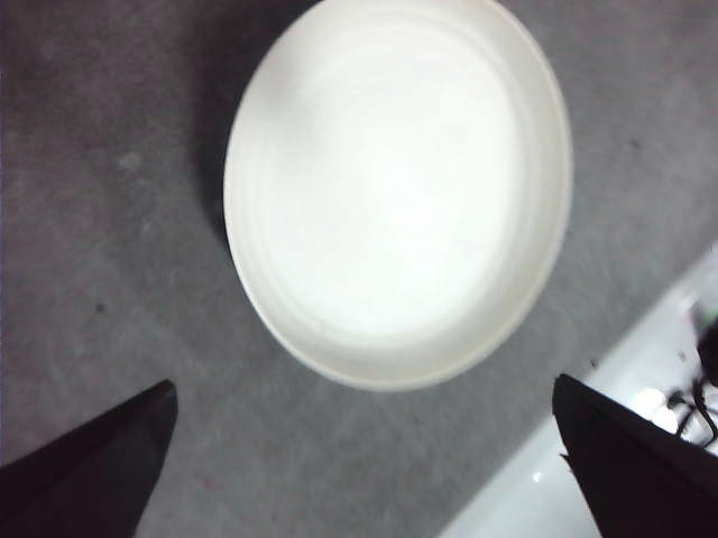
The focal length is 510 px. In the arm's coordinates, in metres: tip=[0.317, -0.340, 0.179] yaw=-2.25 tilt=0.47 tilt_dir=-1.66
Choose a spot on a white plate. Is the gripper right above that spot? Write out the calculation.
White plate: pixel (398, 191)
Going straight down, the gripper lands at: (262, 307)
Error right in the image: about 0.079 m
Error up in the image: about 0.056 m
Image right, in the arm's axes = (cos(yaw), sin(yaw)) = (cos(-2.25), sin(-2.25)) = (-0.628, -0.778)
Image up, in the arm's axes = (-sin(yaw), cos(yaw)) = (0.778, -0.628)
Move = error right * image right + error up * image up = 0.079 * (-0.628, -0.778) + 0.056 * (0.778, -0.628) = (-0.006, -0.097) m
New position = tip + move = (0.317, -0.340) + (-0.006, -0.097) = (0.311, -0.437) m
Length of the move = sqrt((-0.006)^2 + (-0.097)^2) = 0.097 m
Lined up (within 0.02 m)? 0.097 >= 0.02, so no
